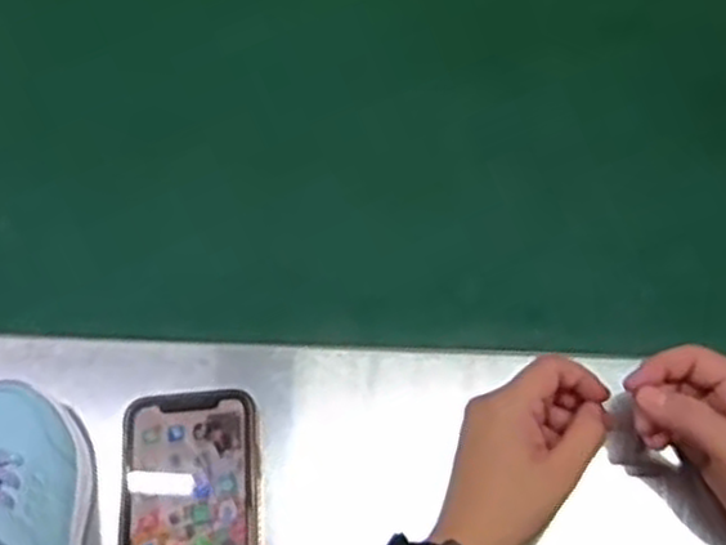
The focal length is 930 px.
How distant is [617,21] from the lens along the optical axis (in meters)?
0.70

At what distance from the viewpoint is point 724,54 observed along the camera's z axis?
66.3 centimetres

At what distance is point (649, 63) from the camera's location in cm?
68.7

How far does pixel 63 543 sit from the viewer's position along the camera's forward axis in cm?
51.5

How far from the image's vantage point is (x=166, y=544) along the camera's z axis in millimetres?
528

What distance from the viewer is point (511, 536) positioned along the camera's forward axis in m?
0.48

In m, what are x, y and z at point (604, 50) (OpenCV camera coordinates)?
(0.187, -0.171, 0.703)

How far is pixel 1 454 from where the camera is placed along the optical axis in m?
0.52

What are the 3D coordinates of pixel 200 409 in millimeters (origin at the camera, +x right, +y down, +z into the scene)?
(-97, 82, 561)

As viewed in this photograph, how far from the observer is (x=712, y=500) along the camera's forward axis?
20.92 inches

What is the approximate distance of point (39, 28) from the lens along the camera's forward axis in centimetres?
80.4

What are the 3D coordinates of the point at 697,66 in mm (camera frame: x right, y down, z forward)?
(246, -152, 667)
